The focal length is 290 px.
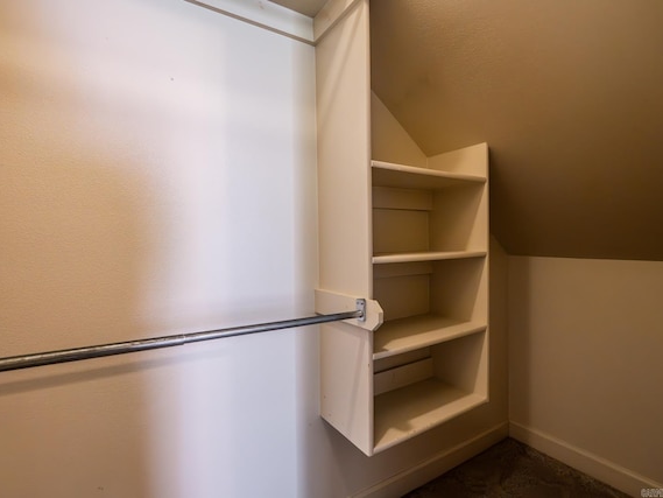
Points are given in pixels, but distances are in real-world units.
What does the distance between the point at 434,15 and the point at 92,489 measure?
1.90m

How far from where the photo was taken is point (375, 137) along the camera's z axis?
1444mm

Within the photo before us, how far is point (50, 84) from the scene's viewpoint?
0.78 m

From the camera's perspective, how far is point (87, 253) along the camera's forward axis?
2.72 ft

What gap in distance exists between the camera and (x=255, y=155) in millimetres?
1094

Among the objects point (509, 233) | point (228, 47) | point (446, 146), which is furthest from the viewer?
point (509, 233)

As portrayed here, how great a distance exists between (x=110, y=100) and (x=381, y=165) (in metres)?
0.88

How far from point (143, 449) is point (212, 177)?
916 millimetres

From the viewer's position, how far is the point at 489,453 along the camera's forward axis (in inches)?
72.4

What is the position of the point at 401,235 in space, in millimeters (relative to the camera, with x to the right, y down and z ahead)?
(352, -73, 1535)

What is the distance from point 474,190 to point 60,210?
1599 millimetres

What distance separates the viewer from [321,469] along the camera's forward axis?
1247 millimetres

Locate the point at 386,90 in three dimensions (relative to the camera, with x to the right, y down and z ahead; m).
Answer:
(0.25, -0.75, 1.40)

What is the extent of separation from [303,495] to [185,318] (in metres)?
0.89

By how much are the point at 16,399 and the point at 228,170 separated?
2.94 feet

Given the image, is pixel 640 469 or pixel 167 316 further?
pixel 640 469

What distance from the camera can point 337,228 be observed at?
44.5 inches

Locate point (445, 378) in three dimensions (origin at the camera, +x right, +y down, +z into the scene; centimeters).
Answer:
(59, 67, 157)

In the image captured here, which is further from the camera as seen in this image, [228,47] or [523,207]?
[523,207]

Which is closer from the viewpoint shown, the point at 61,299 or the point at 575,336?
the point at 61,299

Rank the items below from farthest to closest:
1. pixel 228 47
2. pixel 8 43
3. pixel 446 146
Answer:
pixel 446 146 > pixel 228 47 > pixel 8 43

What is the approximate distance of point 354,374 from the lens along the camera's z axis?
3.49 feet

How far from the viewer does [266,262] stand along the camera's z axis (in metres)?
1.12
